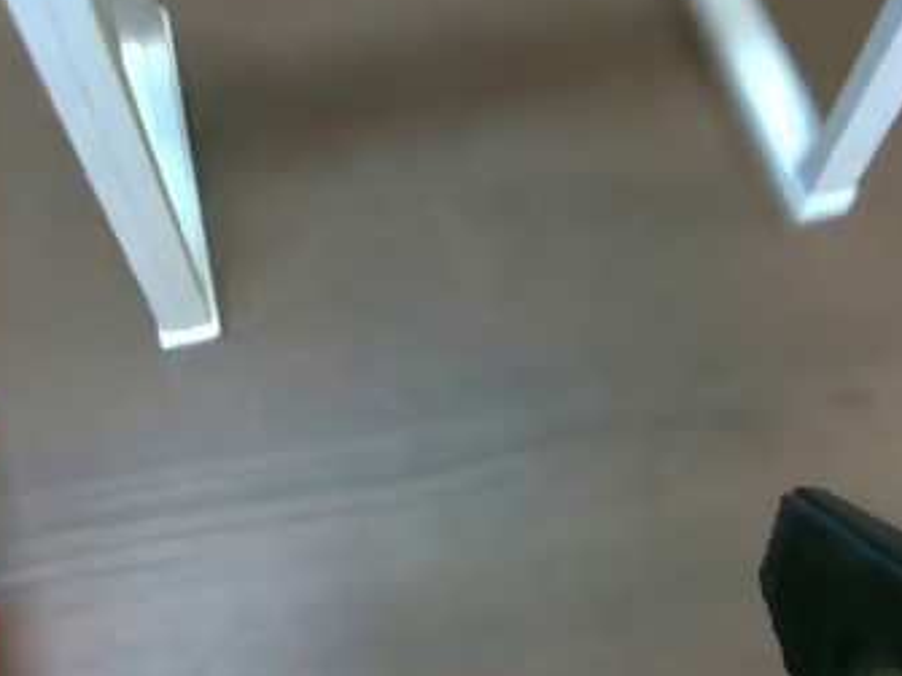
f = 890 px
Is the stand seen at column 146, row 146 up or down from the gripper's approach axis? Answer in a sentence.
For pointing at the stand seen at column 146, row 146, the required vertical shift in the tool frame is down.
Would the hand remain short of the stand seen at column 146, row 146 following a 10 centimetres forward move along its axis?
yes
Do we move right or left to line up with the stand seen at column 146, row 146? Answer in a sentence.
The stand seen at column 146, row 146 is positioned to the gripper's left.
